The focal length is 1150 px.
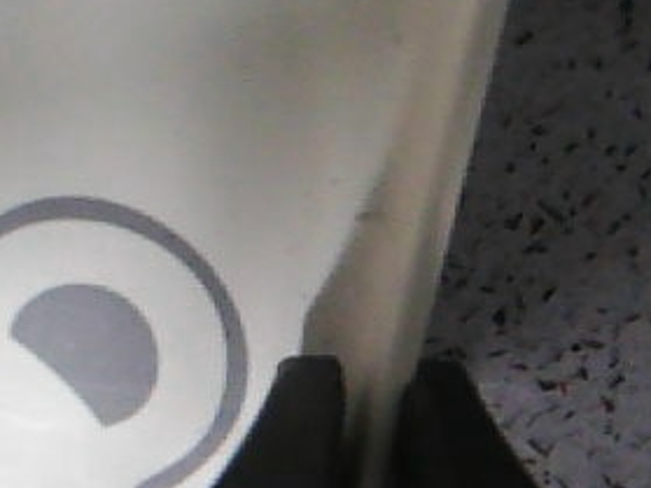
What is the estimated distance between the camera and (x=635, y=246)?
0.471 ft

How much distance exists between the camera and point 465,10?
0.12 metres

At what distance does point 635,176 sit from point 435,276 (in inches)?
1.09

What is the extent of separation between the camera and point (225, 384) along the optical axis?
14.5cm

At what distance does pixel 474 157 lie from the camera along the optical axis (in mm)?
141

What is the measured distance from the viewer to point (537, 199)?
143mm

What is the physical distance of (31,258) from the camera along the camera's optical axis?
143 millimetres

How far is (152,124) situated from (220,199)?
0.040 feet

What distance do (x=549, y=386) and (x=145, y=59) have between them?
0.07 m

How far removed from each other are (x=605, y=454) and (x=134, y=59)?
0.08 m

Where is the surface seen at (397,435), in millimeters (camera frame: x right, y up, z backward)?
(6, -17, -103)

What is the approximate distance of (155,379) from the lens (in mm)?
145

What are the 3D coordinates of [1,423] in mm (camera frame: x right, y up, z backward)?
(-40, -22, -148)

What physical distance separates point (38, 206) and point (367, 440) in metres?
0.05

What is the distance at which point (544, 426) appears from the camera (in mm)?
150

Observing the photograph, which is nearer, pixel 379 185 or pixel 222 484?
pixel 222 484

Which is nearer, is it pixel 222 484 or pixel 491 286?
pixel 222 484

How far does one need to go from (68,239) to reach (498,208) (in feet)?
0.17

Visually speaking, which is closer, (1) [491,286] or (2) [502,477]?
(2) [502,477]

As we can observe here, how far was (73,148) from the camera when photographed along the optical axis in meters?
0.14

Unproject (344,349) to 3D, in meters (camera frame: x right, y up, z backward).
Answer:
(0.002, -0.013, -0.142)
